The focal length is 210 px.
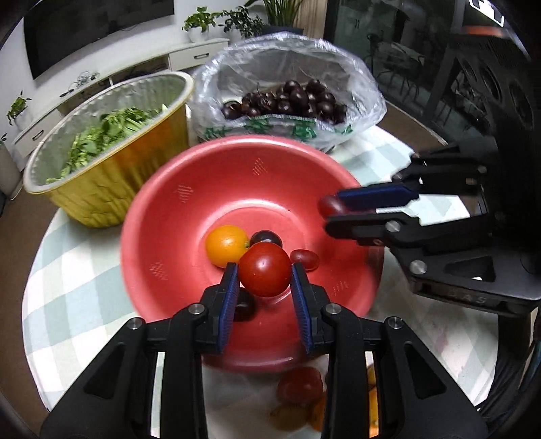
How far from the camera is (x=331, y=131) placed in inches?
8.17

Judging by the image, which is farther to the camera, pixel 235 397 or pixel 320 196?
pixel 320 196

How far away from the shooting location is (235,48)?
0.705ft

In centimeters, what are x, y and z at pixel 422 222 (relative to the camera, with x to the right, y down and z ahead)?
(20.7, 0.5, 21.8)

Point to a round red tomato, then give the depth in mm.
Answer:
[265, 269], 111 mm

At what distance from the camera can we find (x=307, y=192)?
20.1 cm

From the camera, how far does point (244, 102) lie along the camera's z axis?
1.044 feet

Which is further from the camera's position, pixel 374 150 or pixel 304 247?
pixel 374 150

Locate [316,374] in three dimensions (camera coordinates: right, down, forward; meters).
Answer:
(0.037, 0.111, 0.115)

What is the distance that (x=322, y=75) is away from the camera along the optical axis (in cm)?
27.0

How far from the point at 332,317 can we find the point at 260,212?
0.506ft

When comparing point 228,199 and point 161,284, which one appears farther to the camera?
point 228,199

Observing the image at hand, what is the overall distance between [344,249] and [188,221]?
145mm

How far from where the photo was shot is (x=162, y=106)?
262 millimetres

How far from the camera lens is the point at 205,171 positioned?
195 millimetres

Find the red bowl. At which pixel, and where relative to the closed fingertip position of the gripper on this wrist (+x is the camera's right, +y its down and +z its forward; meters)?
(189, 216), offset (-0.073, -0.037, 0.065)

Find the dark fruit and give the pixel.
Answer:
[265,237]

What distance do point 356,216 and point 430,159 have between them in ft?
0.242

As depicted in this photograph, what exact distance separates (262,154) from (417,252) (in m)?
0.164

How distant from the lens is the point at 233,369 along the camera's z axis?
3.64 inches
